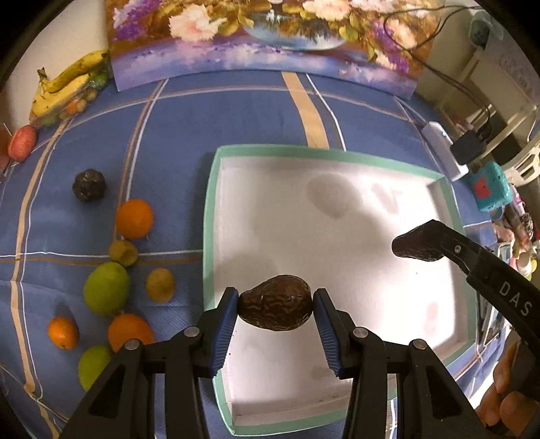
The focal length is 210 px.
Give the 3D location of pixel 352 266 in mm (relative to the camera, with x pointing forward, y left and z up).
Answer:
(174, -71, -26)

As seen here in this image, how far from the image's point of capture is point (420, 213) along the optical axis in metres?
0.208

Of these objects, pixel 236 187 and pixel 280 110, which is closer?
pixel 236 187

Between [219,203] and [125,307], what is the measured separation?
12.5 centimetres

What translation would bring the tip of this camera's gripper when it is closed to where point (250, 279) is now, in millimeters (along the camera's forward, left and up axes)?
(29, 18, 2)

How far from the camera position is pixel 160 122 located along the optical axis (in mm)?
195

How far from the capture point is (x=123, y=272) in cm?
12.6

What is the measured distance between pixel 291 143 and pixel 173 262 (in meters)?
0.164

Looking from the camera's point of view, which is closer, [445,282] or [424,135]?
[445,282]

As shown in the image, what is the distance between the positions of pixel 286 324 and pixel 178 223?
12.3cm

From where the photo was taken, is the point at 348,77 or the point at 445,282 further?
the point at 348,77

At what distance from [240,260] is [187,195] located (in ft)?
0.254

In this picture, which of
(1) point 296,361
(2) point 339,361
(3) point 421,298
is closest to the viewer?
(2) point 339,361

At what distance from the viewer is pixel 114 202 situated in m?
0.161

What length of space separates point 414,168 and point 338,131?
0.341ft

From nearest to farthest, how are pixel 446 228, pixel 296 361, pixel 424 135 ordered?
pixel 446 228 → pixel 296 361 → pixel 424 135

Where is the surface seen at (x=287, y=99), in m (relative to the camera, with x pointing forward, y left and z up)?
(0.229, -0.019, 0.182)

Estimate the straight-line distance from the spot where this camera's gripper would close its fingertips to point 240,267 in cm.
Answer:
4.1

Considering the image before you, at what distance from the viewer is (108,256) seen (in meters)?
0.146

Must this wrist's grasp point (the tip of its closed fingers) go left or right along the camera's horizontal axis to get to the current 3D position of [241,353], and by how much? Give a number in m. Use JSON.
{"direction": "left", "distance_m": 0.024}

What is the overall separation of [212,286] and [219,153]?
10.6cm

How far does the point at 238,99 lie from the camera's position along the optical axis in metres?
0.220

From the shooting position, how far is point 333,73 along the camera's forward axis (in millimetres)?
271

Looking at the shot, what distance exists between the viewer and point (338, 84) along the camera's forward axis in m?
0.273

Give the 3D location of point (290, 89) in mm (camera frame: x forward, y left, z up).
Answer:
(241, -24, 212)

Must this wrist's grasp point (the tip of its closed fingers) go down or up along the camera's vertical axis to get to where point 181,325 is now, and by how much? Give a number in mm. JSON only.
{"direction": "down", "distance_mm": 35}

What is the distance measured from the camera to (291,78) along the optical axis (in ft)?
0.842
